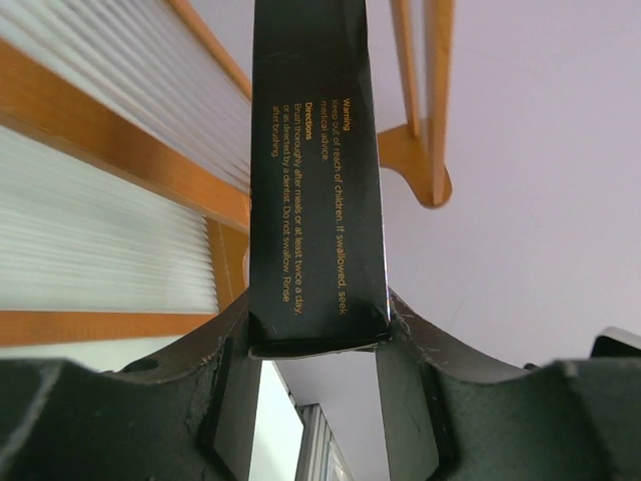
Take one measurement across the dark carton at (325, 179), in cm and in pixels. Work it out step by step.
Physical span ~ 3.9 cm
Edges: (250, 179), (379, 179)
Span in the image = 379 - 250 = 129 px
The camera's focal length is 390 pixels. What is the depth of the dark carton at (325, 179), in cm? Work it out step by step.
Distance from the camera = focal length * physical span / span in the image = 390 * 3.9 / 129 = 11.8 cm
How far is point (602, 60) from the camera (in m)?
0.460
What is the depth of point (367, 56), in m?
0.128
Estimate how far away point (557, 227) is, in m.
0.549
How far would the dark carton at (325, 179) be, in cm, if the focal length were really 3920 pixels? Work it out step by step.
Distance from the camera = focal length * physical span / span in the image = 3920 * 3.9 / 129 = 118.5 cm
